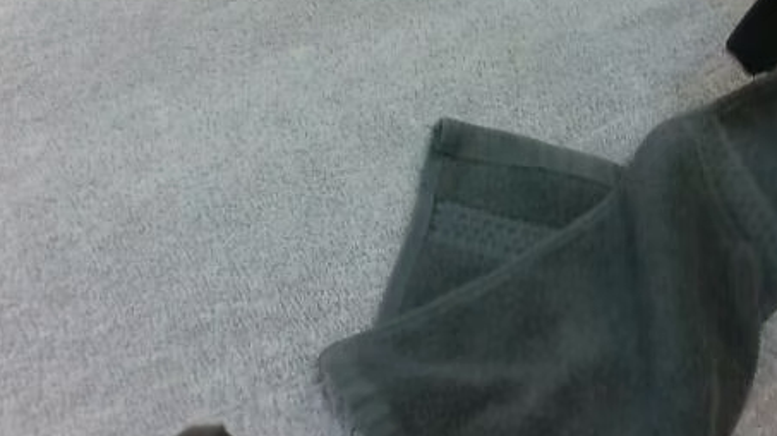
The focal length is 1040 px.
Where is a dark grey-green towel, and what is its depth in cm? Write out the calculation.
Location: (546, 383)
Edge pixels: (418, 210), (750, 381)
Apparent span = sqrt((750 - 418)**2 + (381 - 210)**2) = 373 px
Real span ~ 16.7 cm
Depth = focal length * real span / apparent span = 1040 * 16.7 / 373 = 46.6 cm
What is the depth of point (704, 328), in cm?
44.8
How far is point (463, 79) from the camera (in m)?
0.546
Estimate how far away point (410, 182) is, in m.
0.503
